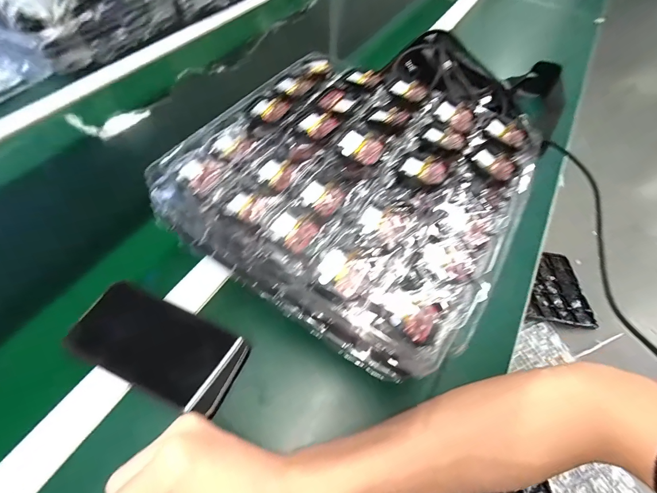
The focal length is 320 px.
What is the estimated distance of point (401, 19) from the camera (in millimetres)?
1204

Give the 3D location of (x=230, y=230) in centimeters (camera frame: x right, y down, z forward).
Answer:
(-9.2, -1.5, 30.4)

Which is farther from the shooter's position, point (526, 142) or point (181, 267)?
point (181, 267)

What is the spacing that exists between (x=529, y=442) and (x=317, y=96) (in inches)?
13.92

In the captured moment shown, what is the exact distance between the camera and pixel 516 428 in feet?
0.792

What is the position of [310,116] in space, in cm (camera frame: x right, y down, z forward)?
(-1.7, -12.9, 32.1)

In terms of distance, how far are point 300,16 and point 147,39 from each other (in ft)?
1.833

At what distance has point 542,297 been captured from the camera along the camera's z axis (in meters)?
1.123

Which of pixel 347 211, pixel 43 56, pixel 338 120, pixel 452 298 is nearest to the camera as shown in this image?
pixel 452 298

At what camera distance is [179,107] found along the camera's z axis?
0.806m

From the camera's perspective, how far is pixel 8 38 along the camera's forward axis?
56.2 centimetres

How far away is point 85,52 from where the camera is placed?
58.5cm

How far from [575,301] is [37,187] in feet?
5.053

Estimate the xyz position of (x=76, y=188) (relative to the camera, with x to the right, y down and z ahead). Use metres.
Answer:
(-0.541, -0.125, 0.694)

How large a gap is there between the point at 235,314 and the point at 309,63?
0.300 m

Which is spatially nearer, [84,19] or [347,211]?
[347,211]

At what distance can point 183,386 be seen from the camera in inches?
11.19

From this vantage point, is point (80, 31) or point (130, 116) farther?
point (130, 116)

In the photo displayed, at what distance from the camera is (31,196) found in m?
0.630

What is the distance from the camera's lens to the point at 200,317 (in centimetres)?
32.9

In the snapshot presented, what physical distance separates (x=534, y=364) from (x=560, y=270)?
1.361 ft

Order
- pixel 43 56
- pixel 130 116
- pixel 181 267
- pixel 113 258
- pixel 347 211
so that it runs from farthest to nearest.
1. pixel 130 116
2. pixel 43 56
3. pixel 181 267
4. pixel 113 258
5. pixel 347 211

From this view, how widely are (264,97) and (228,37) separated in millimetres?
659
